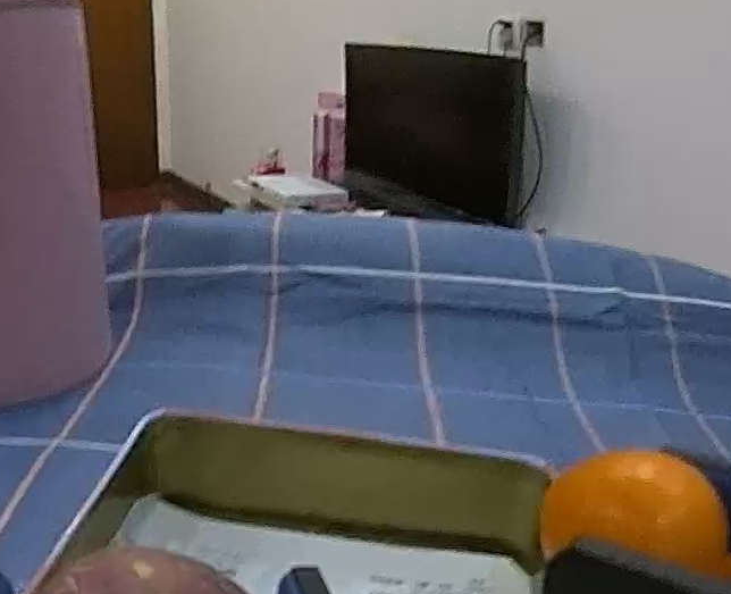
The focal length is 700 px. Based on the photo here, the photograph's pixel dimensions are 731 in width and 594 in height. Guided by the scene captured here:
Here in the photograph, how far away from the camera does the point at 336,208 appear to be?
217.1cm

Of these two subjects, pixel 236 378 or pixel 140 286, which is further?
pixel 140 286

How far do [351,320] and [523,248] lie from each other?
0.441ft

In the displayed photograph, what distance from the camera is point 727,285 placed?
1.545 feet

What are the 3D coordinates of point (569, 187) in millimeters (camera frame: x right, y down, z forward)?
(536, -286, 1728)

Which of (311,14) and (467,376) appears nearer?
(467,376)

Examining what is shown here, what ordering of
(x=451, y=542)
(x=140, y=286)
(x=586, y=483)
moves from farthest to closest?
(x=140, y=286), (x=451, y=542), (x=586, y=483)

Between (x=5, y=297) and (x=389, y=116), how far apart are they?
6.084 ft

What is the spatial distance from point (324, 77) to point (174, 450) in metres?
2.612

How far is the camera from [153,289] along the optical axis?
0.437m

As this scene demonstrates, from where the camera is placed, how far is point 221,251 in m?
0.448

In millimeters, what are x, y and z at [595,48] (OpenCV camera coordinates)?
(596, -607, 1570)

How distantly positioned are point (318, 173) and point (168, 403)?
89.25 inches

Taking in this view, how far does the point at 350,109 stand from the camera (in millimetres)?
2220

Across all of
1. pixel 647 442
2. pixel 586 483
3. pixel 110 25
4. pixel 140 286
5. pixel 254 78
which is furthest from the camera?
pixel 110 25

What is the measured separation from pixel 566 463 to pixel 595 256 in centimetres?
19.0

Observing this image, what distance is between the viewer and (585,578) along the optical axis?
106 mm

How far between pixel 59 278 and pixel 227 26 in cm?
338.3

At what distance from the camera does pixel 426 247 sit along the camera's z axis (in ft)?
1.504

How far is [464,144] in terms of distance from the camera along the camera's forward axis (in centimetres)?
182.0

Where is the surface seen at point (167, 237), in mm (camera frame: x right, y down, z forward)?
(-131, -41, 454)

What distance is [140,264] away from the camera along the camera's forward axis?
0.444 metres

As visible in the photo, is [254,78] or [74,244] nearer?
[74,244]
